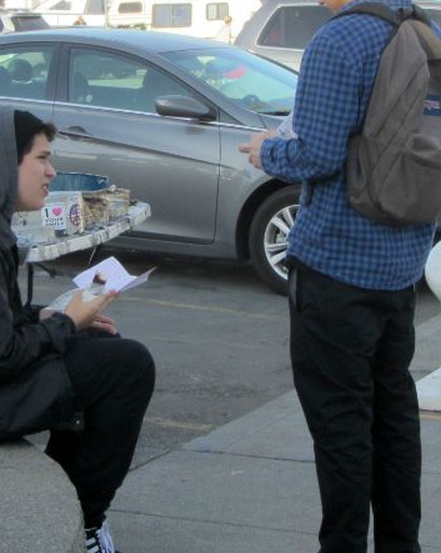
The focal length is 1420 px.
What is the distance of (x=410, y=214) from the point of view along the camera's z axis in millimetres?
3725

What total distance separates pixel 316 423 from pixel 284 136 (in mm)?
798

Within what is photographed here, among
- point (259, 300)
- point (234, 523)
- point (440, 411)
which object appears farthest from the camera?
point (259, 300)

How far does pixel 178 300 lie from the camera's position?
8.87 meters

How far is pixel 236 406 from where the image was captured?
6524mm

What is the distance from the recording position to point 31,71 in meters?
9.79

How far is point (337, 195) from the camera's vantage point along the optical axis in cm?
379

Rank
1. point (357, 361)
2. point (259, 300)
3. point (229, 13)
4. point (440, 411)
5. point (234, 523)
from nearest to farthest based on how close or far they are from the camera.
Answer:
point (357, 361)
point (234, 523)
point (440, 411)
point (259, 300)
point (229, 13)

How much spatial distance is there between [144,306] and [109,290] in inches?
166

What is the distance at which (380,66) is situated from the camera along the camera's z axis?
3.68 meters

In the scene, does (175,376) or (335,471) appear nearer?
(335,471)

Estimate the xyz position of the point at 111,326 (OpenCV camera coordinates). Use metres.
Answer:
(-0.35, 0.16, 4.53)

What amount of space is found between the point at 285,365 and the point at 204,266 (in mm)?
2816

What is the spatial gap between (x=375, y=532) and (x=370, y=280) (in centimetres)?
81

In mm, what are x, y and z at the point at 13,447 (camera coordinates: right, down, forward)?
(-607, 501, 4147)

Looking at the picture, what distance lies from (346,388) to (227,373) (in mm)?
3278

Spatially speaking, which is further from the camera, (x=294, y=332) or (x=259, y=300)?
(x=259, y=300)

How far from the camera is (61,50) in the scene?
31.6 feet

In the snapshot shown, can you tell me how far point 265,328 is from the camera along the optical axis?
26.5 feet

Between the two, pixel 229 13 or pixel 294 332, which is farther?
pixel 229 13

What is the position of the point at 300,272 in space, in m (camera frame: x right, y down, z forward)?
(0.22, -0.01, 3.89)

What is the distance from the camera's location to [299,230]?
391 centimetres

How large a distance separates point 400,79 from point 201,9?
104 ft
